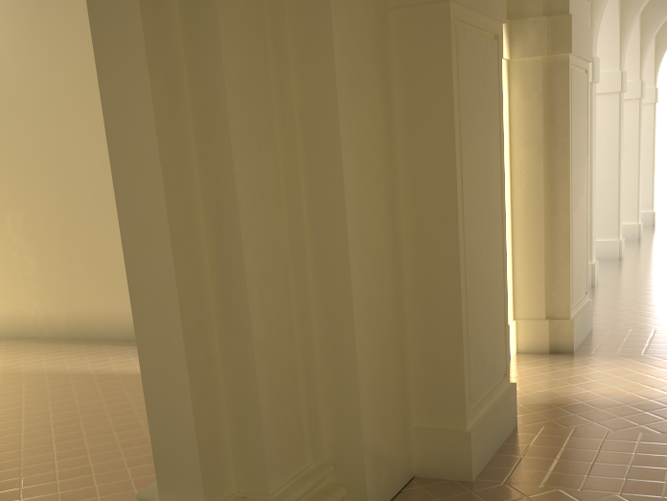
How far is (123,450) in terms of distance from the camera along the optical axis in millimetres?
8016

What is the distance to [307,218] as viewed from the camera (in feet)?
18.9

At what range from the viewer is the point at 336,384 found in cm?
584

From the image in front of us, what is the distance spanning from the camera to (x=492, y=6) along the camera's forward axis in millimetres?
7058

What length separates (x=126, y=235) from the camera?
5048mm

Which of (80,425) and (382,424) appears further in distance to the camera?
(80,425)

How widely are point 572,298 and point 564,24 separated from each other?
127 inches

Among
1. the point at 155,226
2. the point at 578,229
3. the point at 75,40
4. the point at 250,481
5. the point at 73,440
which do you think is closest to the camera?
the point at 155,226

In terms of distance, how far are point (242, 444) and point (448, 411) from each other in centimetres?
195

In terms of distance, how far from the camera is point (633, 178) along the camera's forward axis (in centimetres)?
2222

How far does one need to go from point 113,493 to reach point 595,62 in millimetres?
11608

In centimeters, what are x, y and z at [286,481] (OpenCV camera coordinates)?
(-32, 153, 548)

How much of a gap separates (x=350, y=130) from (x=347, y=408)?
1.88 meters

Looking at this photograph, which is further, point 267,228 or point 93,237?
point 93,237

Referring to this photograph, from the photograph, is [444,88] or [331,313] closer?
[331,313]

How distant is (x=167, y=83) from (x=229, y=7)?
0.58 meters

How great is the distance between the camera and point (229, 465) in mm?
5340

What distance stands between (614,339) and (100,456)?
6839mm

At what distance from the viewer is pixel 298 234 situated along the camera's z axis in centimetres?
567

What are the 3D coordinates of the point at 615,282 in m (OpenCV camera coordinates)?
(5.31, 0.59, 15.69)

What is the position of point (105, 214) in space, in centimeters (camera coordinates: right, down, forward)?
(-353, -52, 1351)

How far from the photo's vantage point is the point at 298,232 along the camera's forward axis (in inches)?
224

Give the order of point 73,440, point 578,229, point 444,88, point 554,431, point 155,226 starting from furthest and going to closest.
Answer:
point 578,229 > point 73,440 > point 554,431 > point 444,88 > point 155,226
